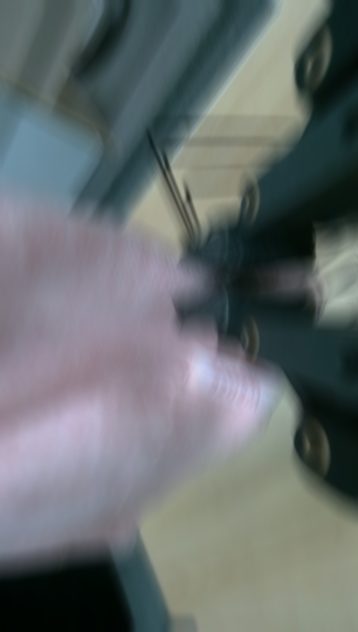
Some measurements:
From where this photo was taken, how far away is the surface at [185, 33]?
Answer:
About 119 centimetres.
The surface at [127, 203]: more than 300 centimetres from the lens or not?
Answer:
No.
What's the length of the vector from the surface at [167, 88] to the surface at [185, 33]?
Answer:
About 19 centimetres.
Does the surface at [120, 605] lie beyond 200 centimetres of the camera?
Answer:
No.
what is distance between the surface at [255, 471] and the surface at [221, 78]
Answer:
About 122 centimetres.
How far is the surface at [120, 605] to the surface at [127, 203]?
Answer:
About 165 centimetres.
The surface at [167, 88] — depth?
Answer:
About 124 centimetres.
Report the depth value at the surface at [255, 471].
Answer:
About 36 centimetres.
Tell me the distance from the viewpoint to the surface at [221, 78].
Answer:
About 109 centimetres.
